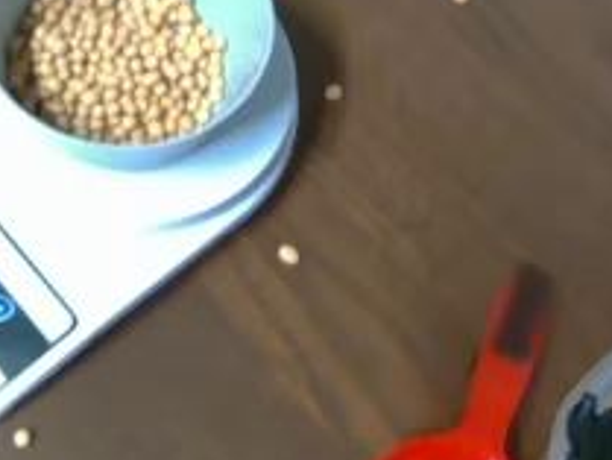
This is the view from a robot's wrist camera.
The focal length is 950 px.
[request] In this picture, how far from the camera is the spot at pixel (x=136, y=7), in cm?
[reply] 41.3 centimetres
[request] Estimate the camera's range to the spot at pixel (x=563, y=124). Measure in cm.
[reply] 49.7 centimetres
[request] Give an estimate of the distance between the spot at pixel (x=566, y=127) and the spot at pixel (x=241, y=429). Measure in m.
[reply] 0.217 metres
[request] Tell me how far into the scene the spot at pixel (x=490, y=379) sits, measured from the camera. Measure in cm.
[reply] 42.1 centimetres
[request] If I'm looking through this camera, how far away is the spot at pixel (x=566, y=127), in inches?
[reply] 19.6 inches
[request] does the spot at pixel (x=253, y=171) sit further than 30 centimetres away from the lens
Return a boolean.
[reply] true
